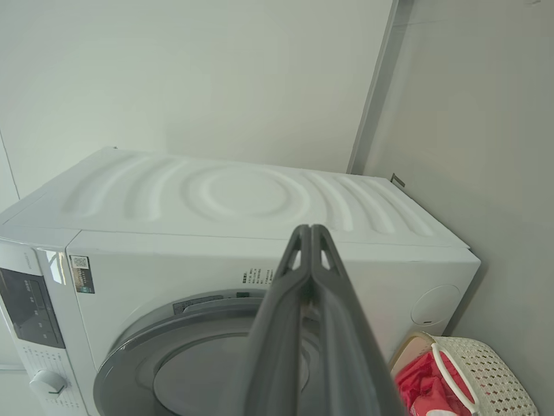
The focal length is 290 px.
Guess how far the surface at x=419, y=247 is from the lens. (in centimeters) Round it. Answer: About 36 centimeters.
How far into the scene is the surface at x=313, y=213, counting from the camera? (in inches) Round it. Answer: 15 inches, roughly.
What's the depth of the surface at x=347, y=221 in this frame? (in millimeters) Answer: It's roughly 388 millimeters from the lens.
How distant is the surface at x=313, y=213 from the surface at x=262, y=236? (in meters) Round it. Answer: ~0.09 meters
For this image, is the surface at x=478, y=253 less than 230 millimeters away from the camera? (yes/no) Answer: No.
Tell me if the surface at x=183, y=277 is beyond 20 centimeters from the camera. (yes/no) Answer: Yes.
